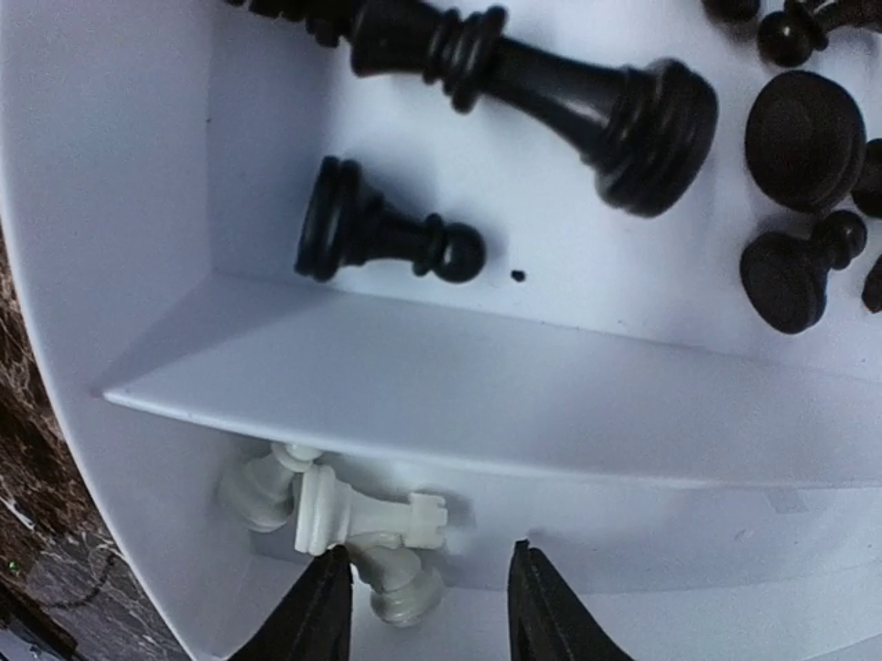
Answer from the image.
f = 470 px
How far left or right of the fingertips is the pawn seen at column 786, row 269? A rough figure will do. 0.05 m right
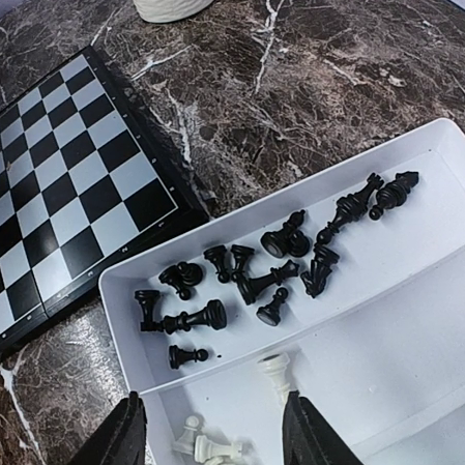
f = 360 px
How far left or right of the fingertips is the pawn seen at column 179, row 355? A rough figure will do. 0.02 m left
